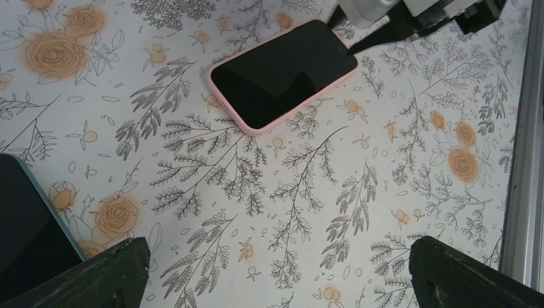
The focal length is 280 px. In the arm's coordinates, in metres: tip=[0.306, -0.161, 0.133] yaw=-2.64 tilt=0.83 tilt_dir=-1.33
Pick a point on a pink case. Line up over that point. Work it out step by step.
Pink case: pixel (252, 131)
Spot straight below the gripper: (235, 256)
Gap right in the picture ≈ 0.009 m
Gap up in the picture ≈ 0.100 m
Picture right, in the arm's axes = (cos(yaw), sin(yaw)) = (cos(-2.64), sin(-2.64)) = (-0.877, -0.481)
Picture up, in the arm's axes = (-sin(yaw), cos(yaw)) = (0.481, -0.877)
Move = gap right * picture right + gap up * picture up = 0.009 * (-0.877, -0.481) + 0.100 * (0.481, -0.877) = (0.040, -0.092) m
Target = tip + move = (0.306, -0.161) + (0.040, -0.092) = (0.346, -0.253) m
Distance to move = sqrt(0.040^2 + (-0.092)^2) = 0.100 m
Lined up before the move (within 0.02 m)? 0.100 >= 0.02, so no
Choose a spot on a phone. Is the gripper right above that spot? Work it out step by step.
Phone: pixel (267, 81)
Spot straight below the gripper: (235, 256)
Gap right in the picture ≈ 0.022 m
Gap up in the picture ≈ 0.150 m
Picture right, in the arm's axes = (cos(yaw), sin(yaw)) = (cos(-2.64), sin(-2.64)) = (-0.877, -0.481)
Picture up, in the arm's axes = (-sin(yaw), cos(yaw)) = (0.481, -0.877)
Move = gap right * picture right + gap up * picture up = 0.022 * (-0.877, -0.481) + 0.150 * (0.481, -0.877) = (0.053, -0.142) m
Target = tip + move = (0.306, -0.161) + (0.053, -0.142) = (0.359, -0.303) m
Distance to move = sqrt(0.053^2 + (-0.142)^2) = 0.152 m
Lined up (within 0.02 m)? 0.152 >= 0.02, so no
